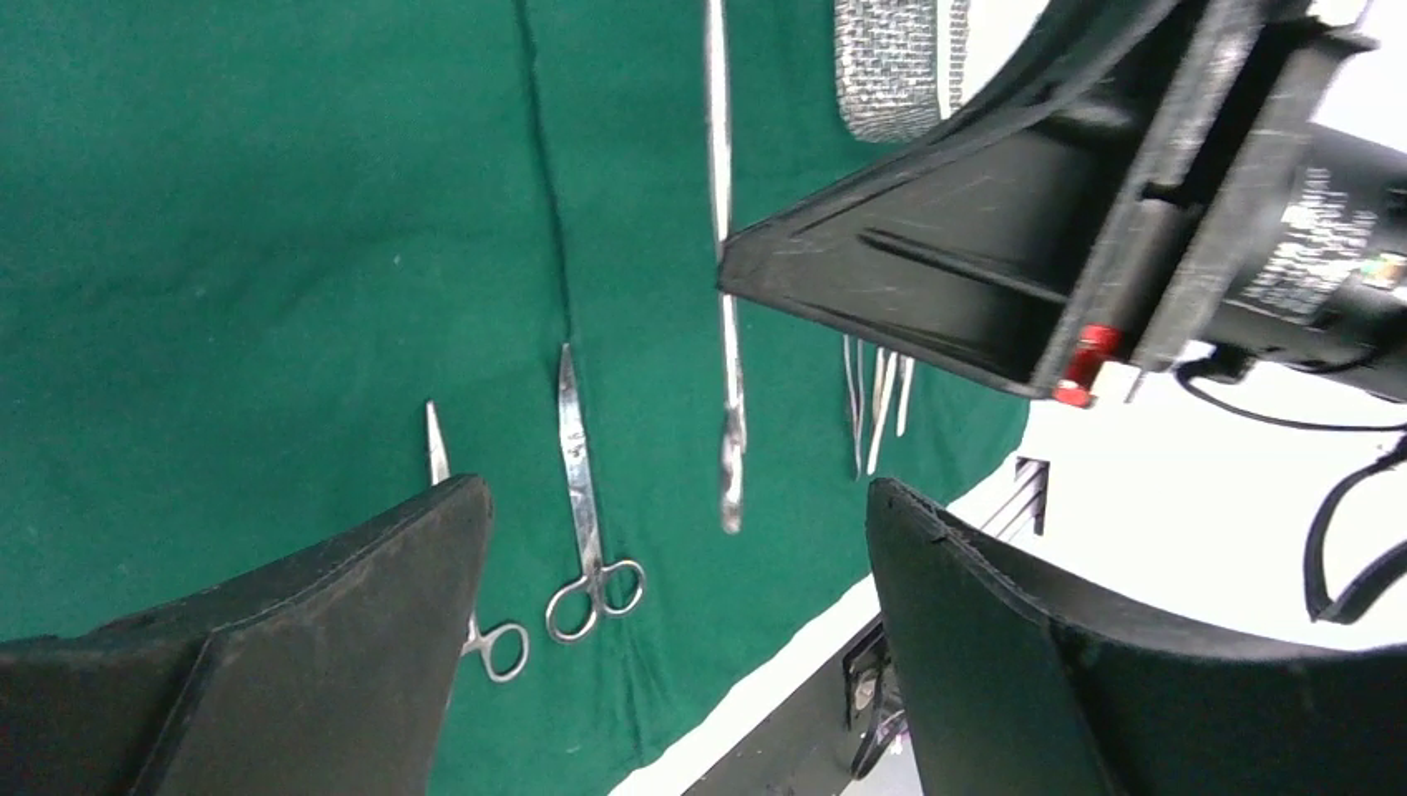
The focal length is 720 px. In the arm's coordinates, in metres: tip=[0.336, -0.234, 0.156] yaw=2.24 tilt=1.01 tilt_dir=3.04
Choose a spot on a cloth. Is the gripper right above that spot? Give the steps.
Cloth: at (319, 178)
Going straight down, the gripper lands at: (377, 390)
Offset right in the image ≈ -0.013 m
Offset up in the image ≈ 0.069 m
Image right, in the arm's axes = (cos(yaw), sin(yaw)) = (cos(2.24), sin(2.24)) = (-0.620, 0.784)
Image up, in the arm's axes = (-sin(yaw), cos(yaw)) = (-0.784, -0.620)
Move = offset right · image right + offset up · image up = -0.013 · (-0.620, 0.784) + 0.069 · (-0.784, -0.620) = (-0.046, -0.053) m
Target = tip + move = (0.336, -0.234) + (-0.046, -0.053) = (0.290, -0.287) m
Distance to move = √((-0.046)² + (-0.053)²) = 0.070 m
Lined up (within 0.02 m)? 0.070 ≥ 0.02, so no
